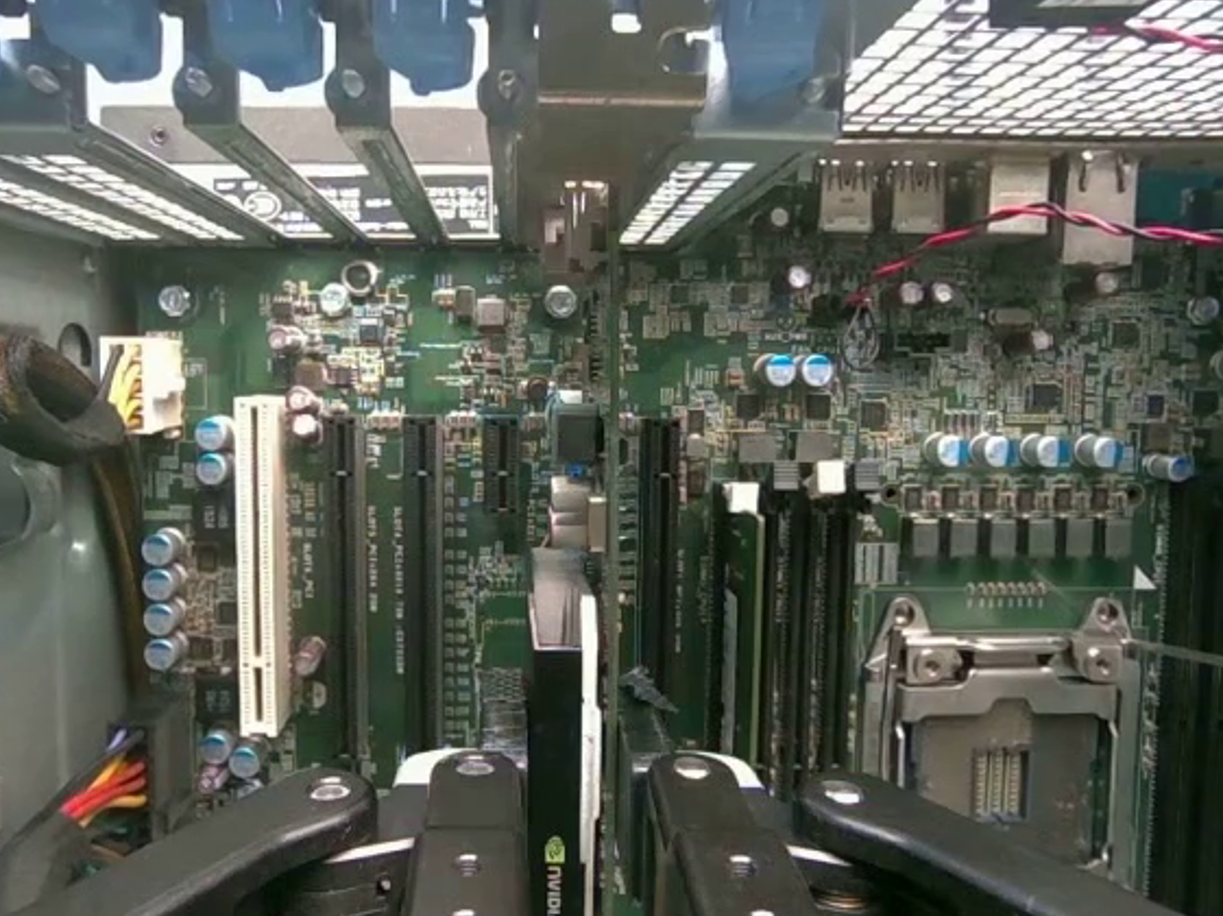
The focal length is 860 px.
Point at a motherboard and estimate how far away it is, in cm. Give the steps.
Position in the image: (862, 509)
Edges: (153, 602), (1169, 517)
Size in the image = sqrt((1169 - 153)**2 + (602 - 517)**2) = 1020 px
Actual size ~ 27.2 cm
Depth = focal length * actual size / size in the image = 860 * 27.2 / 1020 = 22.9 cm
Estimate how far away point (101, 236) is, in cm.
20.1
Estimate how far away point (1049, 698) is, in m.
0.228
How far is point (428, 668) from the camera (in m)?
0.228
